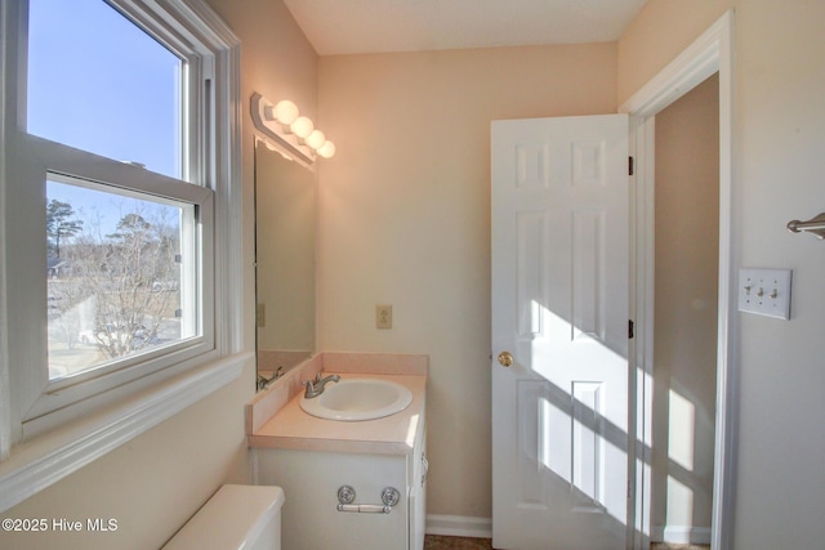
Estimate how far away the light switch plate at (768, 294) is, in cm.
80.9
